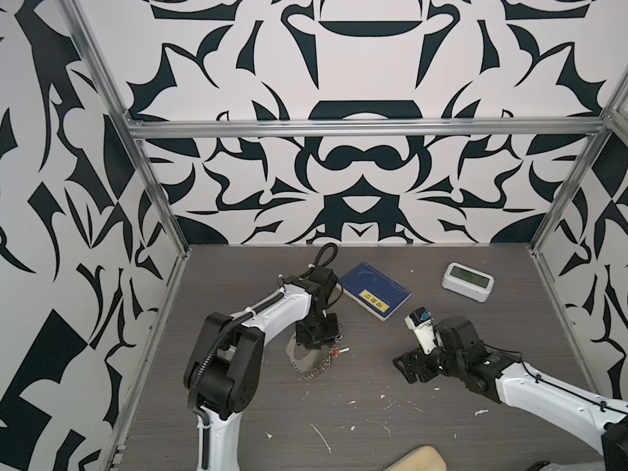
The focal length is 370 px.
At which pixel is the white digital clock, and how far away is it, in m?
(477, 285), 1.070 m
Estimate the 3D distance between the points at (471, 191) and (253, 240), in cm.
71.0
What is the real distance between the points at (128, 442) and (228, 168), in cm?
73.2
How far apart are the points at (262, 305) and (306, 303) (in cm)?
10.6
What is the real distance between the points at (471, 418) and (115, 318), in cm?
89.9
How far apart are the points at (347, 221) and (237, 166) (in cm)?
37.0
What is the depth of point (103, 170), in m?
0.880
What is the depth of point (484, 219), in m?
1.198
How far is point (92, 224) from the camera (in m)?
0.837
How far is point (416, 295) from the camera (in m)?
1.107
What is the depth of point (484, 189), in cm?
112.1
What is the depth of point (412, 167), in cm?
105.9
